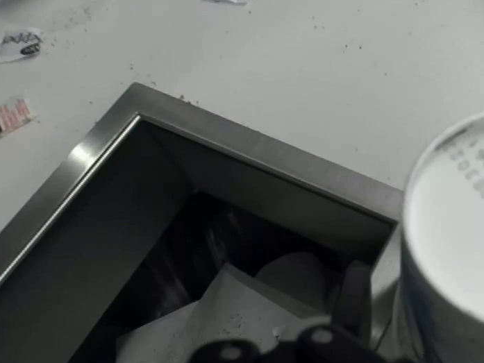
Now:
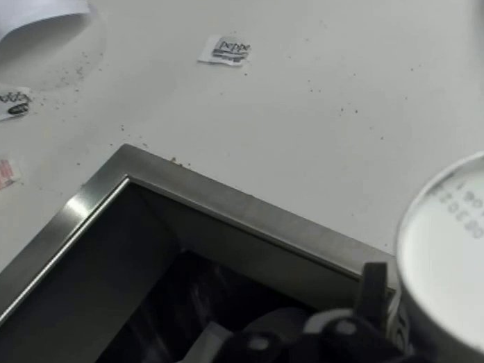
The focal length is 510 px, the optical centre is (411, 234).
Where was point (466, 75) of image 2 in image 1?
[471, 9]
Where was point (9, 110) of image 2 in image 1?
[21, 51]
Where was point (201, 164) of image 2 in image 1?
[208, 101]
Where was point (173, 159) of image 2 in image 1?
[181, 97]
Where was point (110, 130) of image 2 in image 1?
[120, 69]
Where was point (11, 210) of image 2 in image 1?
[30, 147]
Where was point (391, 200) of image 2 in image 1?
[395, 135]
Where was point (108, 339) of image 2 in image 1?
[129, 274]
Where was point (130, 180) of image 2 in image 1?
[141, 117]
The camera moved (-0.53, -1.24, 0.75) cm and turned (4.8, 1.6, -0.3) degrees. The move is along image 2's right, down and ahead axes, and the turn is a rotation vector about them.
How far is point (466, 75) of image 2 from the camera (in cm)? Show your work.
Match in image 1: (471, 9)
Lens distortion: small
Without the rotation = (471, 9) rotated by (-4.8, -1.6, 0.3) degrees = (456, 59)
Parallax in y = 59 - 75 = -16 px
Pixels from centre = 59 - 234 = -175 px
Depth = (focal length · move down - pixels from centre · move ahead) / parallax = (510 · (-1.24) - (-175) · 0.75) / (-16) = (-632.4 - (-131.25)) / (-16) = -501.15 / (-16) = 31.3 cm
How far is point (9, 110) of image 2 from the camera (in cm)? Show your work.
Match in image 1: (21, 51)
Lens distortion: small
Without the rotation = (21, 51) rotated by (-4.8, -1.6, 0.3) degrees = (10, 92)
Parallax in y = 92 - 110 = -18 px
Pixels from centre = 92 - 234 = -142 px
Depth = (focal length · move down - pixels from centre · move ahead) / parallax = (510 · (-1.24) - (-142) · 0.75) / (-18) = (-632.4 - (-106.5)) / (-18) = -525.9 / (-18) = 29.2 cm
